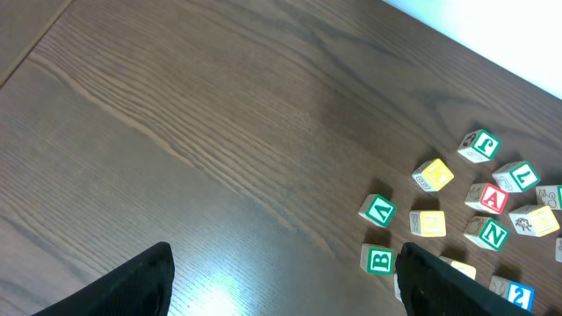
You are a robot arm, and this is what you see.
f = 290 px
Which one's nearer, the spot at (372,252) or the spot at (183,85)? Answer: the spot at (372,252)
Need depth of the spot at (27,207) from the camera. I need it in inches. Answer: 14.8 inches
Tell me the distance from the camera to the spot at (513,88). I need it in inches. Answer: 15.7 inches
How far away from the viewer does the spot at (410,111) sit, in inches? Answer: 15.5 inches
Need depth of the spot at (83,258) from the camera. I need it in inches. Answer: 14.4 inches
If you stretched a string from the spot at (83,258) straight to the spot at (27,207), how long would it be, in inches? Answer: 4.1 inches
Next, the distance between the spot at (513,88) and the spot at (410,111). I need it in inches. Answer: 6.0 inches
